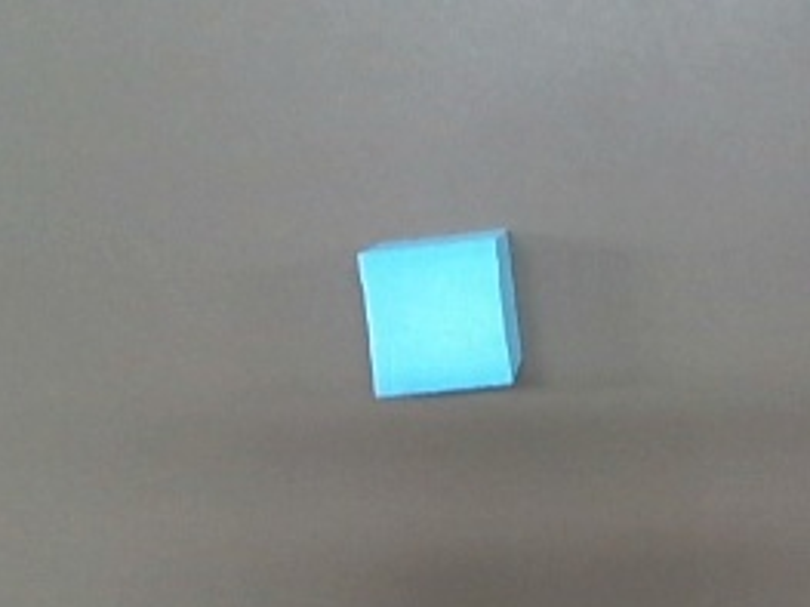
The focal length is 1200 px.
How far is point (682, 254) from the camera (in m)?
0.545
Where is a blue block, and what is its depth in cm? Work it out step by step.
Pixel: (438, 312)
Opposite edges: (433, 240), (450, 393)
Size in pixels = sqrt((450 - 433)^2 + (393 - 240)^2) = 154 px
Actual size: about 6.4 cm
Depth = focal length * actual size / size in pixels = 1200 * 6.4 / 154 = 49.9 cm
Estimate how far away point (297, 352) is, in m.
0.556
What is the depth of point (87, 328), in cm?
55.5
